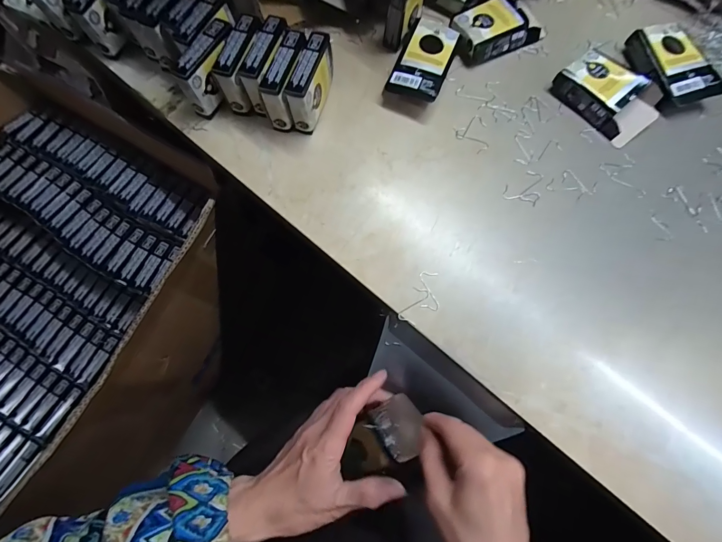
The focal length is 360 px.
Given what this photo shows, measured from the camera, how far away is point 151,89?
0.384m

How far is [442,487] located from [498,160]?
0.300 metres

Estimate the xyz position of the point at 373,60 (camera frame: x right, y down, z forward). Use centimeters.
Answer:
(1.3, -23.4, 39.5)

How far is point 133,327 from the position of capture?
0.362 m

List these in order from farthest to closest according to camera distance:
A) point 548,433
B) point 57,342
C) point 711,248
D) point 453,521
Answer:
point 57,342 → point 711,248 → point 548,433 → point 453,521

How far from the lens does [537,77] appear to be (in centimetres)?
39.1

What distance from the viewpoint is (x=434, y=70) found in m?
0.365

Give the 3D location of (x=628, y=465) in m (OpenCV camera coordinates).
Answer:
(0.216, 0.157, 0.287)

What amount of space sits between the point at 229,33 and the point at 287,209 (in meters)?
0.170

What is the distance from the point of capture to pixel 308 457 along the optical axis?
11.19 inches

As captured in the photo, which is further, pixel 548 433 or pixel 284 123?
pixel 284 123

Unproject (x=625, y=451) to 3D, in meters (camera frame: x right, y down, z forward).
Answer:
(0.215, 0.147, 0.289)

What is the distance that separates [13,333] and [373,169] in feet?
1.749

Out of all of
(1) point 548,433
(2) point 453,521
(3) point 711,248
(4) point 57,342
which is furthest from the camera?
(4) point 57,342

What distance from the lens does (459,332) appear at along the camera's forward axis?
1.028ft

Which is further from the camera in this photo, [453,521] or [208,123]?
[208,123]

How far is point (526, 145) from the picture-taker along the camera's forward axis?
36.7 centimetres

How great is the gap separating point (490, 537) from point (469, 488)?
0.093 feet

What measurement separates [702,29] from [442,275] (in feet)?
1.426

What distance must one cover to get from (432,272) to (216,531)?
0.268 meters

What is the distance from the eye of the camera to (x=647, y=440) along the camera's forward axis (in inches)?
11.52

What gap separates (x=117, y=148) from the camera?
0.492 m

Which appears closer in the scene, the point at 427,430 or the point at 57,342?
the point at 427,430
